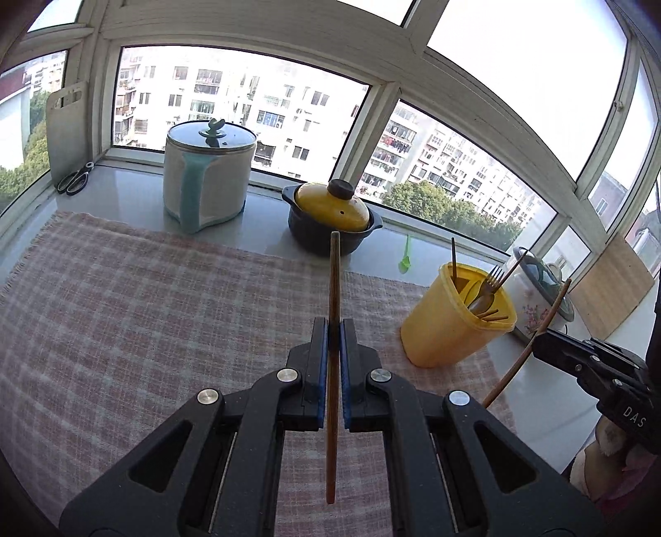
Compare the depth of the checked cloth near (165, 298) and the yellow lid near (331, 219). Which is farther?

the yellow lid

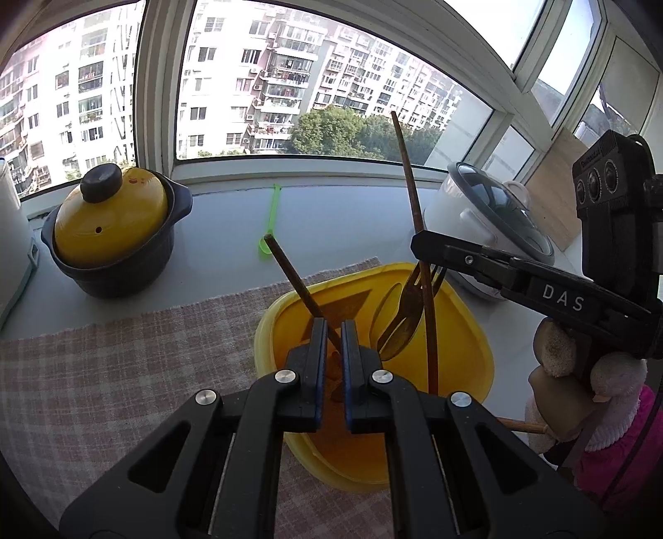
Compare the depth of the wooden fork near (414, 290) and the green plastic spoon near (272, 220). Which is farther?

the green plastic spoon

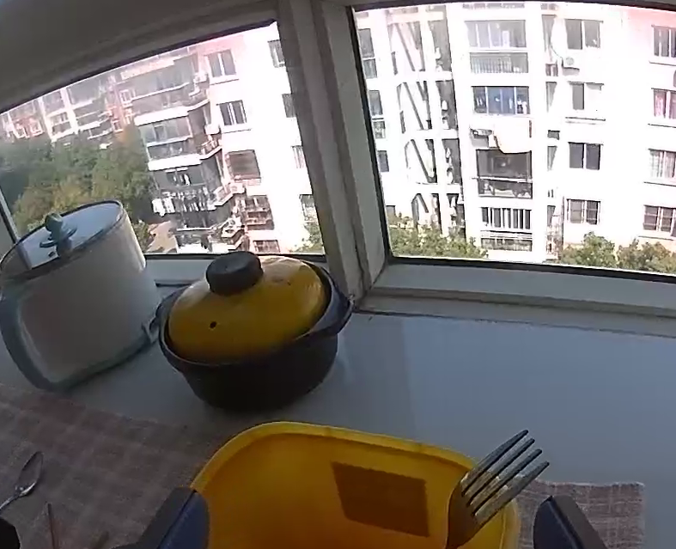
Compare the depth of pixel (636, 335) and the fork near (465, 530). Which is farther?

pixel (636, 335)

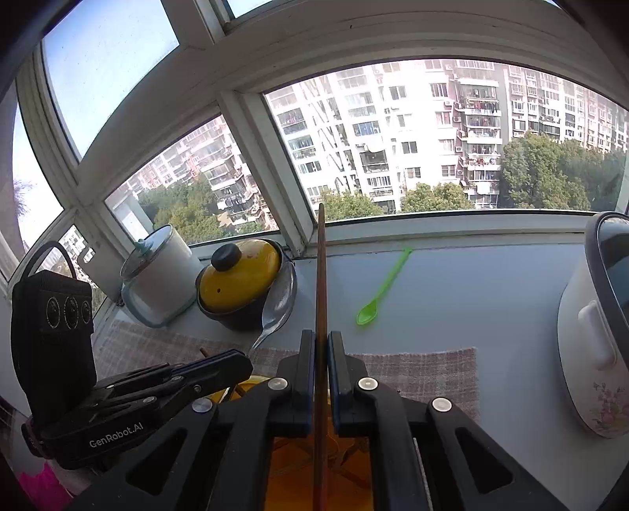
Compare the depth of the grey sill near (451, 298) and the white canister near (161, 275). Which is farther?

the white canister

